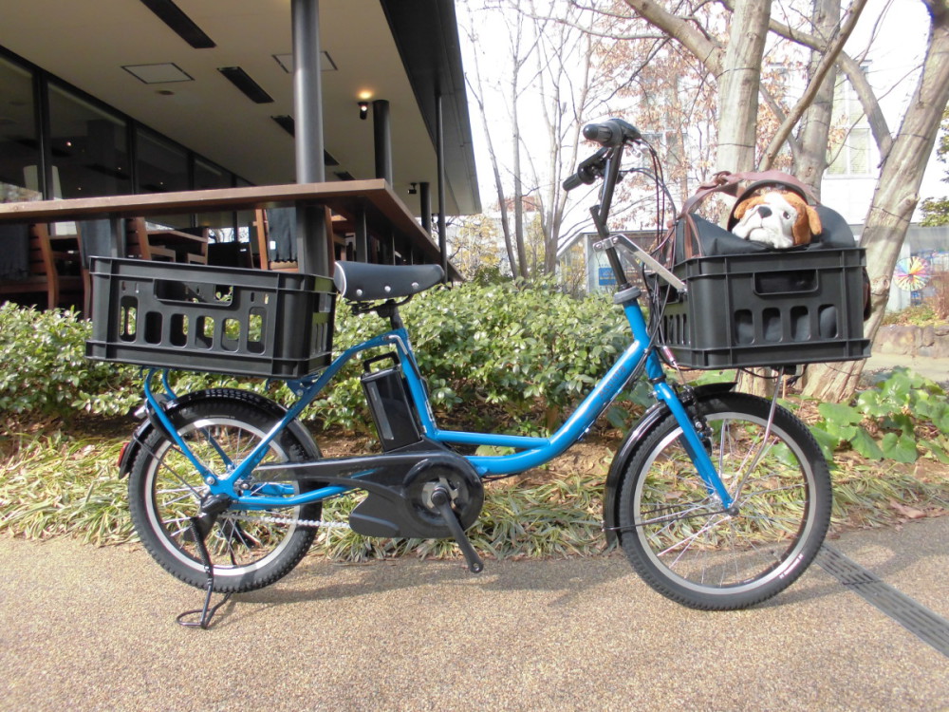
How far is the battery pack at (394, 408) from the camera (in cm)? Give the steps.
Edges: (374, 356), (404, 447)
Physical size ≈ 22.3 cm
Size in pixels = √((404 − 374)² + (447 − 356)²) = 96 px
Focal length ≈ 710 px
Depth = focal length × physical size / size in pixels = 710 × 22.3 / 96 = 164.9 cm
